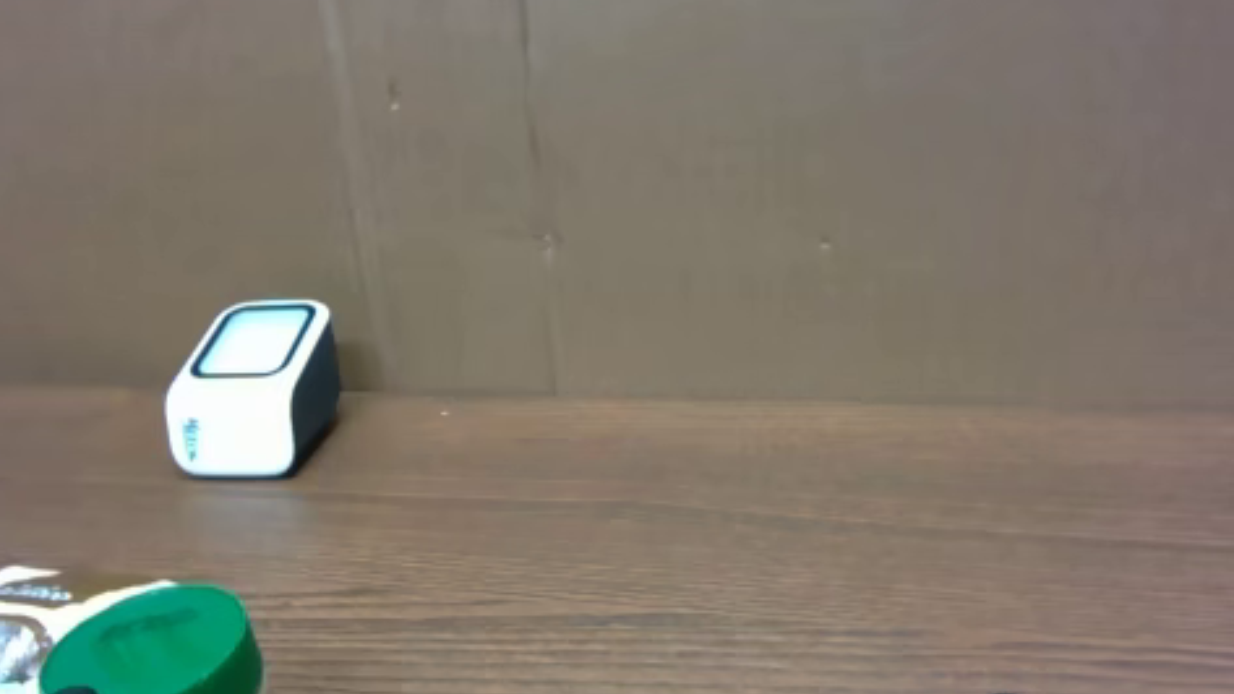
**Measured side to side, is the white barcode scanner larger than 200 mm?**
No

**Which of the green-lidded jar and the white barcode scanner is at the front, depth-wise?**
green-lidded jar

